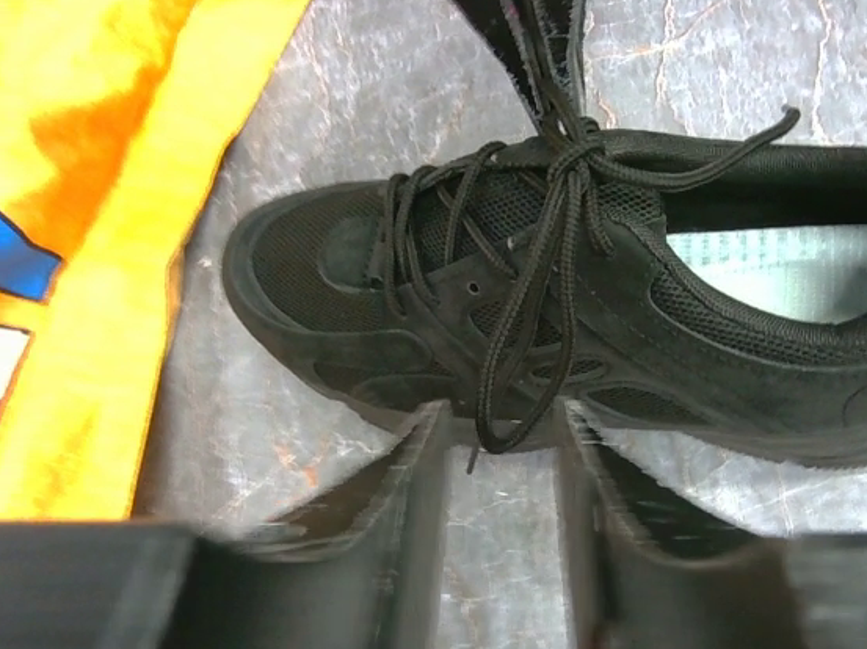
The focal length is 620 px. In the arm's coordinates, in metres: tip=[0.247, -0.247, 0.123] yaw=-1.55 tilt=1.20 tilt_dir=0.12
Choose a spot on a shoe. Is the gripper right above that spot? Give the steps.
Shoe: at (847, 353)
Where the gripper would land: (573, 464)
Error right in the image ~ 0.085 m
Error up in the image ~ 0.015 m
Image right, in the arm's axes = (cos(yaw), sin(yaw)) = (cos(-1.55), sin(-1.55)) = (0.021, -1.000)
Image up, in the arm's axes = (-sin(yaw), cos(yaw)) = (1.000, 0.021)
Move = error right * image right + error up * image up = 0.085 * (0.021, -1.000) + 0.015 * (1.000, 0.021) = (0.017, -0.085) m
New position = tip + move = (0.247, -0.247) + (0.017, -0.085) = (0.264, -0.332) m
Distance to move = sqrt(0.017**2 + (-0.085)**2) = 0.087 m
Lined up (within 0.02 m)? 0.087 >= 0.02, so no
